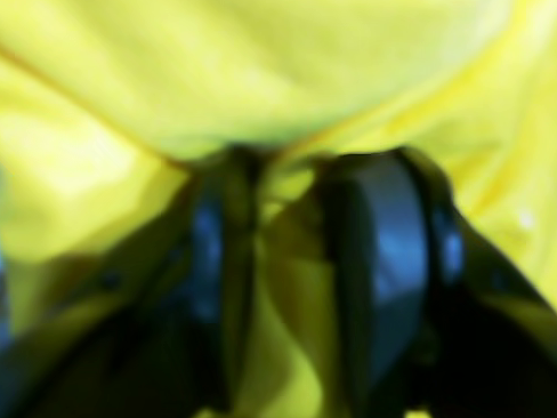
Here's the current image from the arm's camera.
Figure out the depth difference between point (37, 6) and the closer point (7, 398)
23 millimetres
How far off is point (136, 206) from whoever took this picture?
95 millimetres
how far is point (210, 256) from point (211, 294) in real life
5 millimetres
Could you work out the distance between point (136, 206) and point (363, 233)?
34 millimetres
